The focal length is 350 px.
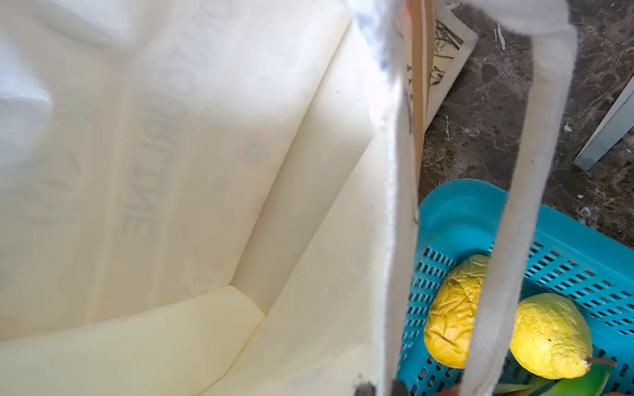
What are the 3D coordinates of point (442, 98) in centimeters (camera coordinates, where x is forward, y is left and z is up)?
(32.1, -12.2, 9.0)

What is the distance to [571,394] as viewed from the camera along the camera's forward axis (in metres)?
0.212

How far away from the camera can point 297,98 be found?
242 mm

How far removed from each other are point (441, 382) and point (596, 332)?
131 mm

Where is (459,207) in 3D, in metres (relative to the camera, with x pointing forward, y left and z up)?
(0.206, -0.090, -0.006)

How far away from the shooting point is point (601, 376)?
0.216m

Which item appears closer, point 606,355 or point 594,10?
point 606,355

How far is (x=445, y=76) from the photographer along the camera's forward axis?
0.323 m

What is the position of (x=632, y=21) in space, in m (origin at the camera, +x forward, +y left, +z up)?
(0.260, -0.275, 0.146)

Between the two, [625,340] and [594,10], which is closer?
[625,340]

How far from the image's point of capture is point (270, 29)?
0.215 metres

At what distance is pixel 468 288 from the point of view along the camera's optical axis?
241mm

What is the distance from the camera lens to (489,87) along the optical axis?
0.305 m

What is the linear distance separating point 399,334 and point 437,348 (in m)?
0.189

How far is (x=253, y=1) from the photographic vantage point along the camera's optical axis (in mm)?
203

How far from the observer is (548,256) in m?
0.196

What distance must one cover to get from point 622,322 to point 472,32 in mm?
266

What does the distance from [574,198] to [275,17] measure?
0.263 metres

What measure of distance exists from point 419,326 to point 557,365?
0.102m

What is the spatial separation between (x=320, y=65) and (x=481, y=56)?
7.07 inches
